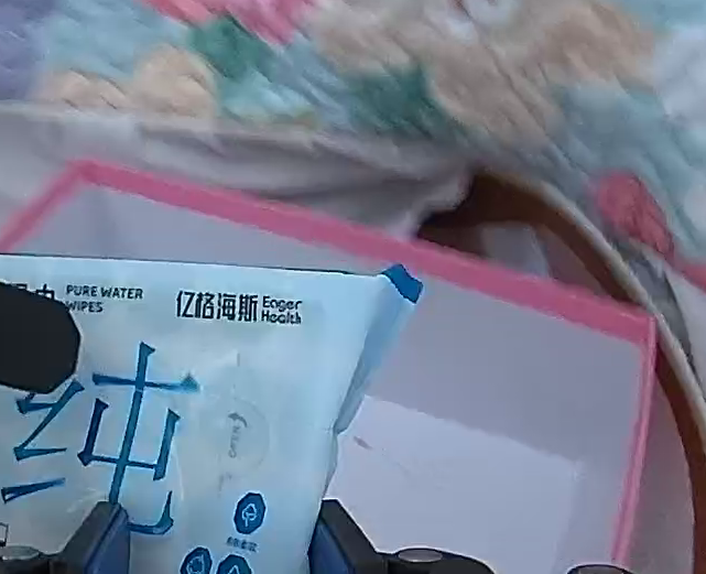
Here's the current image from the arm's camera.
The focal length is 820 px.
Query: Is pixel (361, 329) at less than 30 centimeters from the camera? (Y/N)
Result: Y
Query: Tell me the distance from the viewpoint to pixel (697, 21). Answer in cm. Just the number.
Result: 24.7
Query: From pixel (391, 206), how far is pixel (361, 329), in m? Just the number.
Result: 0.302
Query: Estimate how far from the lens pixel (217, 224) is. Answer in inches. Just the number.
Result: 14.7
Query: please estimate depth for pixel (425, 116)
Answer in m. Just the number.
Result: 0.365
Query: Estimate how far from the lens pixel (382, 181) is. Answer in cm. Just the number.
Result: 43.2
